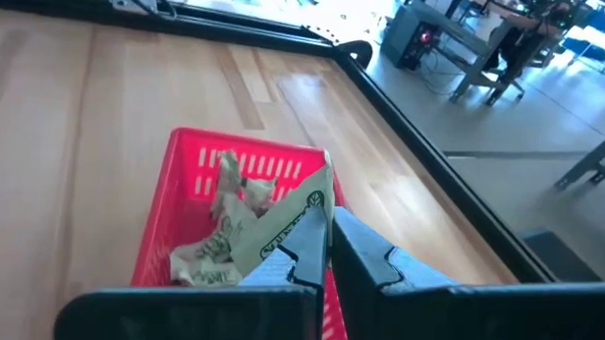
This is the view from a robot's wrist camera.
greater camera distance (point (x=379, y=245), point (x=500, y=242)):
point (x=500, y=242)
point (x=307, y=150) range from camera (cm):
23.6
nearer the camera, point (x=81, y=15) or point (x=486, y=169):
point (x=81, y=15)
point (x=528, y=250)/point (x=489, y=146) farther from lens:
point (x=489, y=146)
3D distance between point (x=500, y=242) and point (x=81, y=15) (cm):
53.0
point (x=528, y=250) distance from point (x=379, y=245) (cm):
30.1
